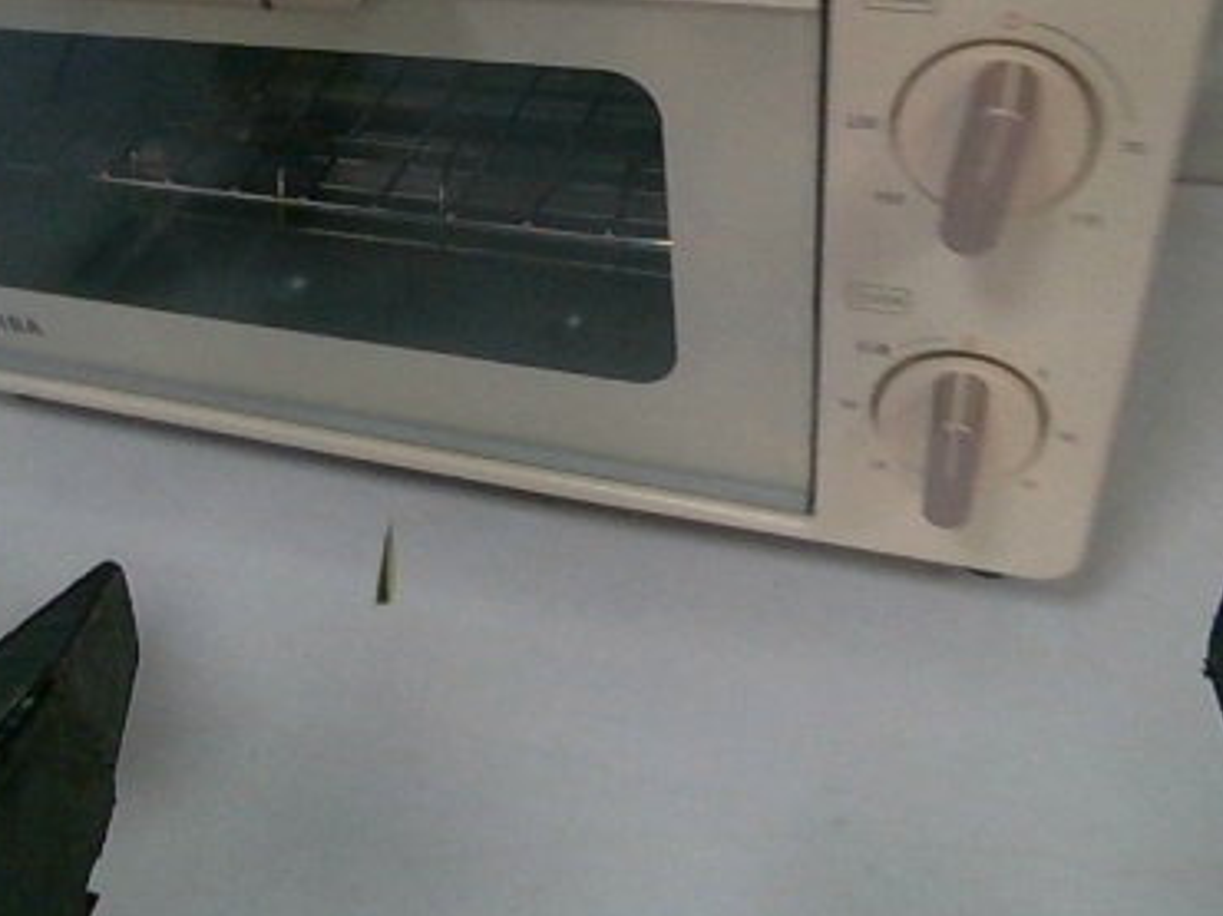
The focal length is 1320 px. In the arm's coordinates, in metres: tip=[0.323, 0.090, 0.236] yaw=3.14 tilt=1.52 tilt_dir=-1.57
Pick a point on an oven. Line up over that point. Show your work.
Oven: pixel (474, 57)
Going straight down, the gripper lands: below the picture
Offset right in the picture ~ -0.025 m
Offset up in the picture ~ 0.194 m
Picture right, in the arm's axes = (cos(yaw), sin(yaw)) = (cos(3.14), sin(3.14)) = (-1.000, 0.002)
Picture up, in the arm's axes = (-sin(yaw), cos(yaw)) = (-0.002, -1.000)
Move = offset right * picture right + offset up * picture up = -0.025 * (-1.000, 0.002) + 0.194 * (-0.002, -1.000) = (0.025, -0.194) m
Goal = tip + move = (0.323, 0.090) + (0.025, -0.194) = (0.348, -0.104) m
Distance to move = sqrt(0.025**2 + (-0.194)**2) = 0.196 m
Already lined up (within 0.02 m)? 0.196 >= 0.02, so no
